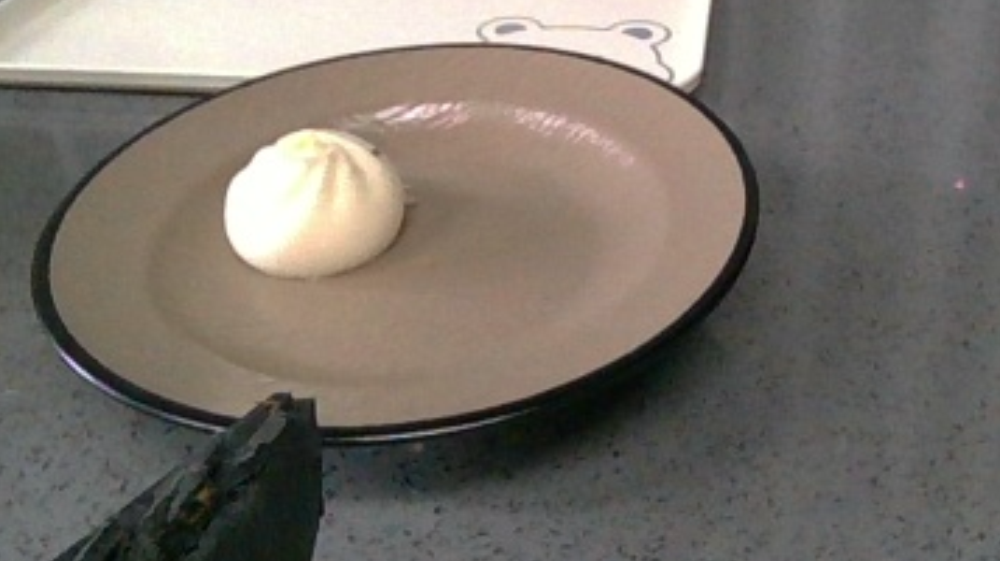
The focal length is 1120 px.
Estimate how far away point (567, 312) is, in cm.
34.2
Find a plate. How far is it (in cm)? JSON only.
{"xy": [581, 222], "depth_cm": 39.1}
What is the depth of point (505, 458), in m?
0.324
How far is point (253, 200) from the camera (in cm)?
35.5
